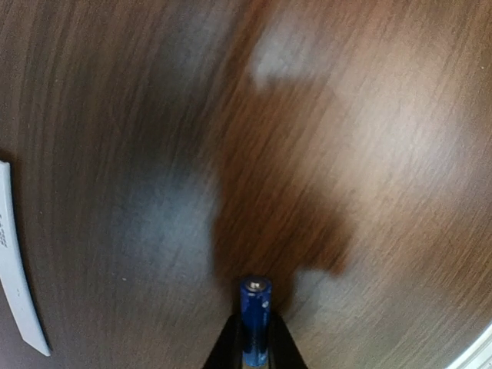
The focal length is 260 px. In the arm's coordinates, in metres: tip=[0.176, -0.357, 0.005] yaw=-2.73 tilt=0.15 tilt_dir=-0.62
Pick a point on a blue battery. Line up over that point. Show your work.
Blue battery: at (255, 287)
Going straight down, the gripper lands at: (255, 326)
Gap right in the picture ≈ 0.000 m
Gap up in the picture ≈ 0.025 m
Picture right, in the arm's axes = (cos(yaw), sin(yaw)) = (cos(-2.73), sin(-2.73)) = (-0.916, -0.400)
Picture up, in the arm's axes = (-sin(yaw), cos(yaw)) = (0.400, -0.916)
Move = gap right × picture right + gap up × picture up = 0.000 × (-0.916, -0.400) + 0.025 × (0.400, -0.916) = (0.010, -0.023) m
New position = tip + move = (0.176, -0.357) + (0.010, -0.023) = (0.186, -0.380) m
Length of the move = √(0.010² + (-0.023)²) = 0.025 m
Lined up before the move (within 0.02 m)? 0.025 ≥ 0.02, so no
